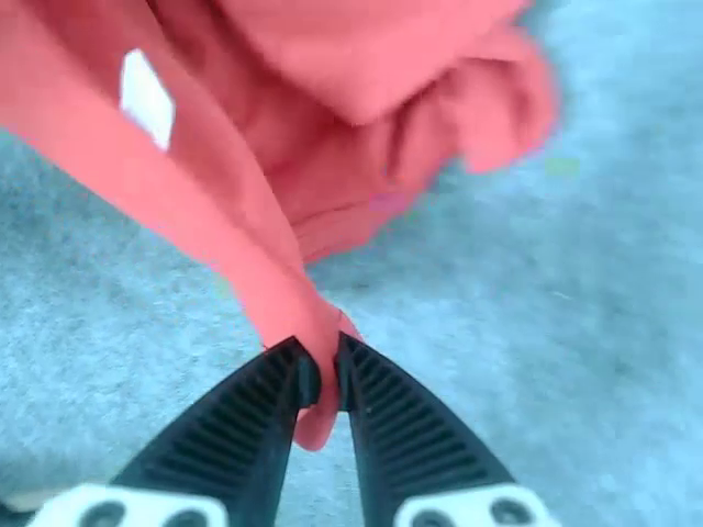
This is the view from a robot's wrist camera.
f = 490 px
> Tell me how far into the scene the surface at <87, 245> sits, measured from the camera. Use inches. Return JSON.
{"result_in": 8.5}
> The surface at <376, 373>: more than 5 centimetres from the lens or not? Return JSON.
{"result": true}
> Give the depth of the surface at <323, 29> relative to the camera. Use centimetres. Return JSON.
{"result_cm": 17.2}
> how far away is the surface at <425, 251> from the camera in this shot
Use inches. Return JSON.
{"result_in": 8.8}
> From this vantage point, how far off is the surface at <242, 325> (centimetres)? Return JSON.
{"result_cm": 23.3}
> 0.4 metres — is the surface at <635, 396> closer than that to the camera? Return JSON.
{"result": true}
